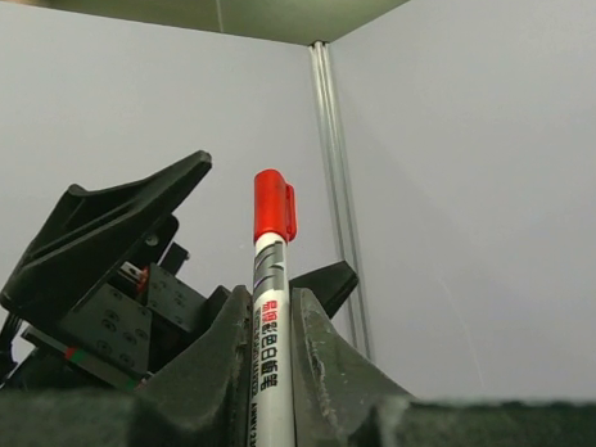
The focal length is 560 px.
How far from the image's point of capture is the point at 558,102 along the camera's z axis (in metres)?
0.743

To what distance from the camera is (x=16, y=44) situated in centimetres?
73.1

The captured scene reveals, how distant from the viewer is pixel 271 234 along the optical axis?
169mm

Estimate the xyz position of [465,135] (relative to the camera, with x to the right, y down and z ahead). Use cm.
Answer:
(25.0, -13.2, 84.5)

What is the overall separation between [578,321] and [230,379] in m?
0.743

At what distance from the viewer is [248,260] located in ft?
2.850

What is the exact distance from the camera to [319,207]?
984mm

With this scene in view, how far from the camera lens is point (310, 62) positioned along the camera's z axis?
1.070 m

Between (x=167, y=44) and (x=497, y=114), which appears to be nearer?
(x=497, y=114)

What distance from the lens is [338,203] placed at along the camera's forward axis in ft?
3.297

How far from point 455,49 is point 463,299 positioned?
0.381m

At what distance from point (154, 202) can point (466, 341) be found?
74.2 cm

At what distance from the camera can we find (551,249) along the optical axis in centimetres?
74.8

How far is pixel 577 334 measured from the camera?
722 millimetres

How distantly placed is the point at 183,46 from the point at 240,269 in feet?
1.224

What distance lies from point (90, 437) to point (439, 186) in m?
0.878

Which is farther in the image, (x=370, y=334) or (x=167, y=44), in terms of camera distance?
(x=370, y=334)

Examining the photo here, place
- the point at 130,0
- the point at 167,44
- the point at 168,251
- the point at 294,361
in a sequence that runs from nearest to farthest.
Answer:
the point at 294,361 → the point at 168,251 → the point at 167,44 → the point at 130,0

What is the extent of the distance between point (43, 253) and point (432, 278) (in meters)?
0.748

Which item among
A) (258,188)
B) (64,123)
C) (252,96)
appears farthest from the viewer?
(252,96)

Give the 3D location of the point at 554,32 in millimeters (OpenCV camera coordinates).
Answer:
(338, -253, 749)

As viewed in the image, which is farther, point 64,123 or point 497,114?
point 497,114

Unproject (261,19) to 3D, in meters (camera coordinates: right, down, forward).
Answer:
(-0.120, -0.656, 1.797)
